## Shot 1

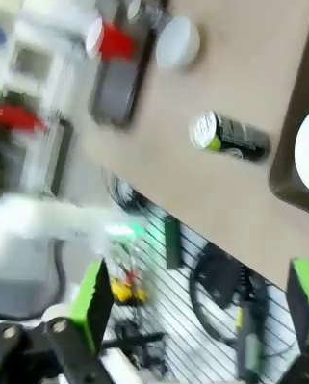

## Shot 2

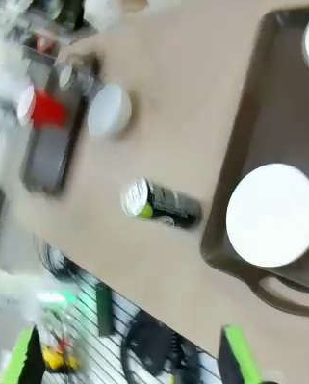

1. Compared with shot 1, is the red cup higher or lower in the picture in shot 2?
Lower
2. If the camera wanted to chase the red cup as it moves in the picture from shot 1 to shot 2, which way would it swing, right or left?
Left
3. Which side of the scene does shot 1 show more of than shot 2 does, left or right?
Left
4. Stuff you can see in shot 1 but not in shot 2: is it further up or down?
Down
